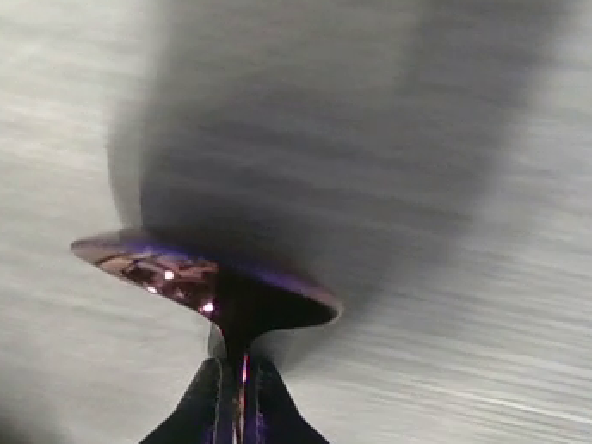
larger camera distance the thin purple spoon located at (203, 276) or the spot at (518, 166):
thin purple spoon located at (203, 276)
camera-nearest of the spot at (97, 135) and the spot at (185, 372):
spot at (97, 135)
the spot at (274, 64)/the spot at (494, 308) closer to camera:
spot at (274, 64)
